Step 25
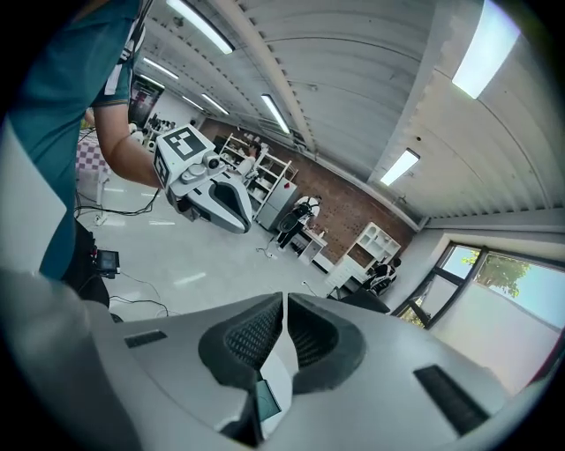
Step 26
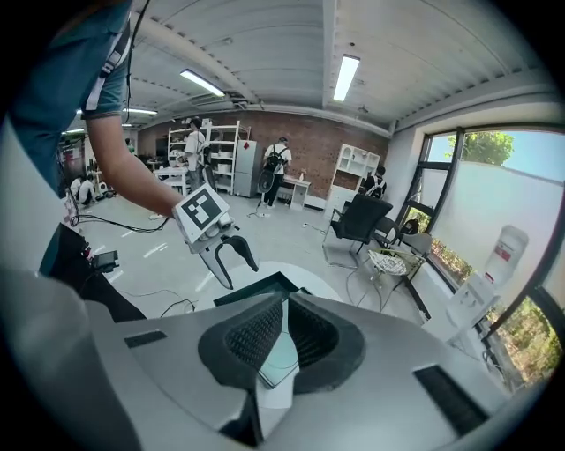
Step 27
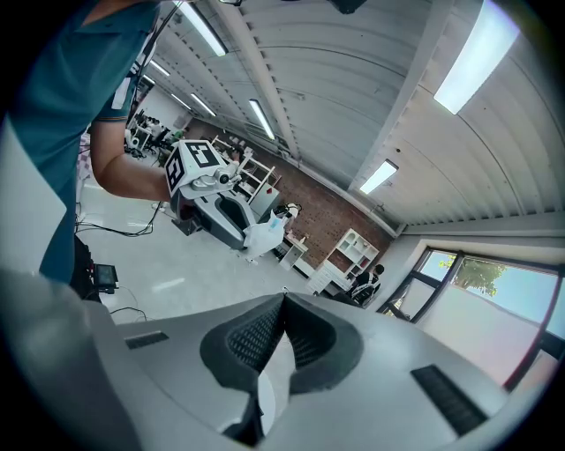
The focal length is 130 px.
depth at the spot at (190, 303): 4.2 feet
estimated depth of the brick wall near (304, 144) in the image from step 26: 12.7 feet
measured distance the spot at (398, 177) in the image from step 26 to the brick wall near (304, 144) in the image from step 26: 9.5 feet
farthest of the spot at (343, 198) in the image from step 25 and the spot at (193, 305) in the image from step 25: the spot at (343, 198) in the image from step 25
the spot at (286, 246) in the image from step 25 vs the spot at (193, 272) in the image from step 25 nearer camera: the spot at (193, 272) in the image from step 25
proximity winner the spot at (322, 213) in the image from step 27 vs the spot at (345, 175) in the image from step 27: the spot at (345, 175) in the image from step 27
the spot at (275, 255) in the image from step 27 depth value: 14.6 feet
